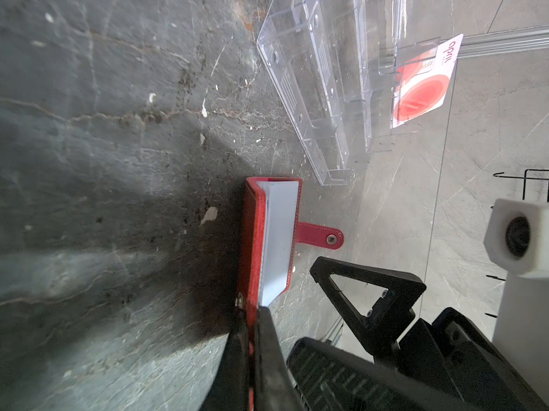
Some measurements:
In camera coordinates, the surface at (523, 58) has a depth of 24 in.
In camera coordinates, the surface at (227, 55) has a depth of 5 in.
In camera coordinates, the surface at (324, 364) has a depth of 4 in.
